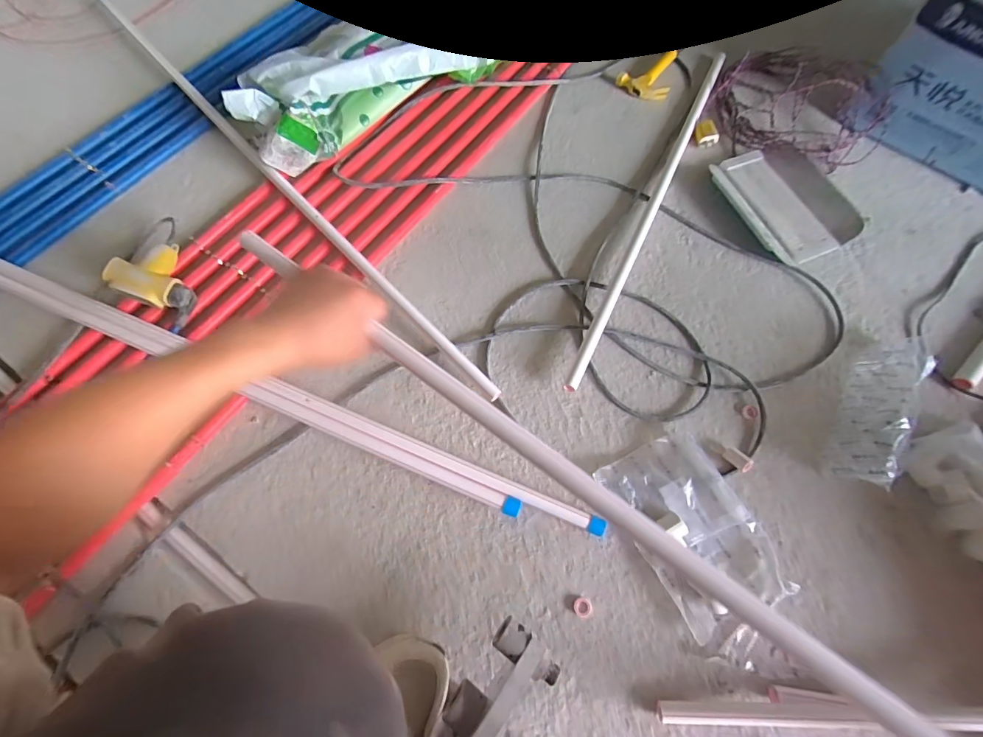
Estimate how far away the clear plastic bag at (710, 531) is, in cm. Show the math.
Endpoints: (622, 456), (754, 666)
True span ≈ 32.3 cm
Apparent span = √((754 - 622)² + (666 - 456)²) = 248 px
Focal length ≈ 420 px
Depth = focal length · true span / apparent span = 420 · 32.3 / 248 = 54.7 cm
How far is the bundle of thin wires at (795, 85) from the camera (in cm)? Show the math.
Endpoints: (714, 82), (881, 123)
True span ≈ 32.8 cm
Apparent span = √((881 - 714)² + (123 - 82)²) = 172 px
Depth = focal length · true span / apparent span = 420 · 32.8 / 172 = 80.1 cm
